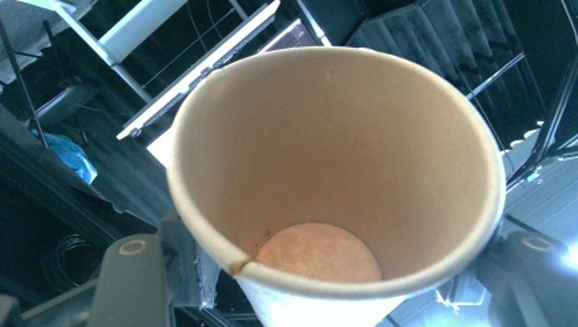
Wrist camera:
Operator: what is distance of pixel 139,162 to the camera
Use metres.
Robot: 2.13 metres.
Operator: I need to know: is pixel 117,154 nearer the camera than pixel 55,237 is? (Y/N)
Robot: N.
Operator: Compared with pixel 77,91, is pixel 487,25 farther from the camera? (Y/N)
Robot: Y.
